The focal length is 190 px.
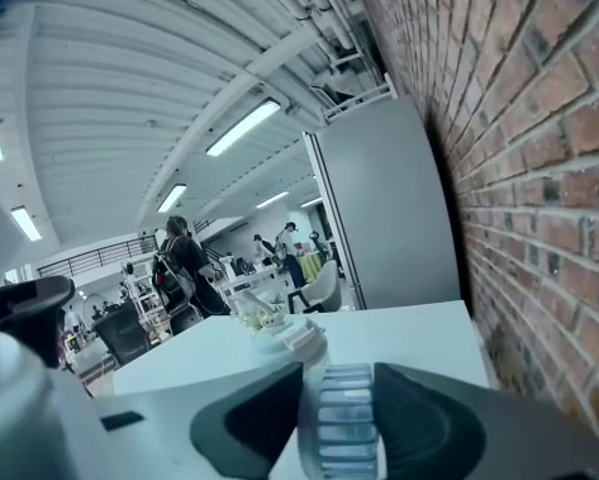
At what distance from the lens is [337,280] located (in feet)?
3.73

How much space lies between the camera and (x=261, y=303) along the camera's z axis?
0.25 m

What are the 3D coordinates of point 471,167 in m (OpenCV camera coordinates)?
(0.511, -0.247, 0.435)

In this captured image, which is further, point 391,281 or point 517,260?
point 391,281

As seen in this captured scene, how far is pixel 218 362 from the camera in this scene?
18.86 inches

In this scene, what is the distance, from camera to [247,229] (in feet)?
16.09

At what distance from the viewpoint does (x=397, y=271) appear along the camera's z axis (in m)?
0.82

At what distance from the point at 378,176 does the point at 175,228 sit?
159.4 centimetres

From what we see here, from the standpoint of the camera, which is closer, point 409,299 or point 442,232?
point 442,232

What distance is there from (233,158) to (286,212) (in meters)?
1.66

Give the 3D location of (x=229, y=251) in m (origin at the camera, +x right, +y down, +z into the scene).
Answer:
(-1.865, 0.277, 5.153)

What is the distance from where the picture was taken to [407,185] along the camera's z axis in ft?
2.44

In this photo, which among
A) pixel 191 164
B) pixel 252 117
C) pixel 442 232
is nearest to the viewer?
pixel 442 232

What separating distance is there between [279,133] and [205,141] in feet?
3.98

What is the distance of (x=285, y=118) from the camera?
288.1 cm

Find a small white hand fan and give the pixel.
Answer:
[338, 436]

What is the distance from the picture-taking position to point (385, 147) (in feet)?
2.52

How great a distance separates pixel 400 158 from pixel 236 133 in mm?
2209
